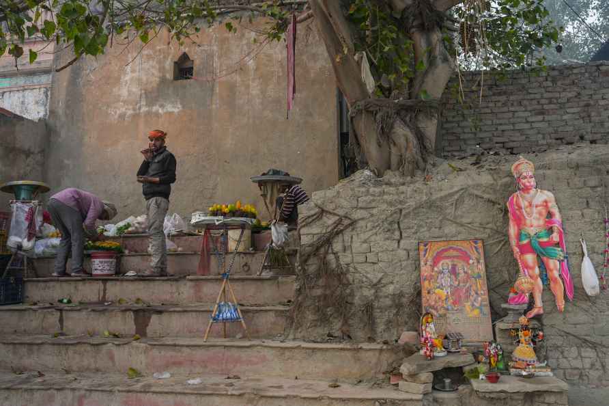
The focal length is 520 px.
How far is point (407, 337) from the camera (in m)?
5.01
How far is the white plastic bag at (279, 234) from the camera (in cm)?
682.0
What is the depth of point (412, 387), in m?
4.40
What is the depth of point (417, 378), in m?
4.43
